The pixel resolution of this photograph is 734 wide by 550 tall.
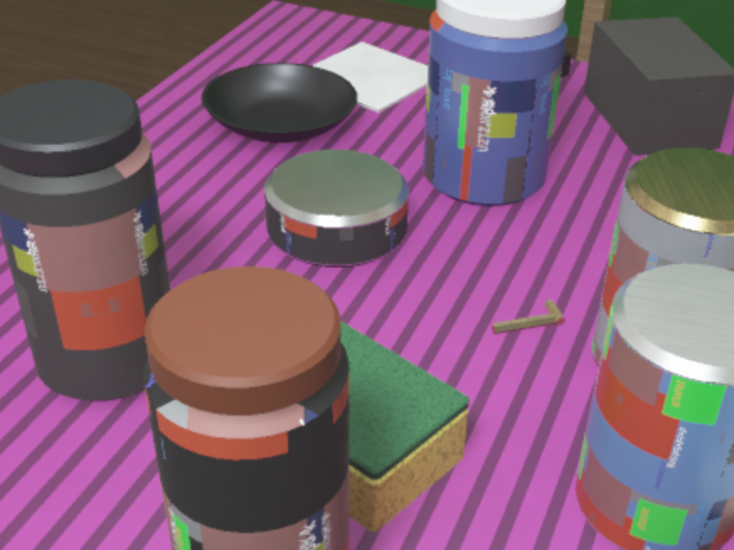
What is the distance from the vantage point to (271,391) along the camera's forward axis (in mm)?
301

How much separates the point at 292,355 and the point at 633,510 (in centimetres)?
18.4

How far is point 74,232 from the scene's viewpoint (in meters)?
0.44

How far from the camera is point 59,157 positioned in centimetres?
42.5

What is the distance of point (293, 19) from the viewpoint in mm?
897

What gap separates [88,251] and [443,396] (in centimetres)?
16.6

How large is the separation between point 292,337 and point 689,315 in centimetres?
16.5

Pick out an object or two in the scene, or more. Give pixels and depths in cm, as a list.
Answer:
- can [684, 409]: 37.3 cm
- jar [492, 84]: 60.3 cm

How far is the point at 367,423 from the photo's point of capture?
0.44m

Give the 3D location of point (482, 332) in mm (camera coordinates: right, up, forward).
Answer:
(63, -31, 553)

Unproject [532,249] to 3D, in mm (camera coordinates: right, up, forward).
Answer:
(101, 15, 619)

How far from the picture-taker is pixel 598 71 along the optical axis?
76.2 cm

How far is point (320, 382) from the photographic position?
31.3cm

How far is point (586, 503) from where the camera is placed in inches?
17.22
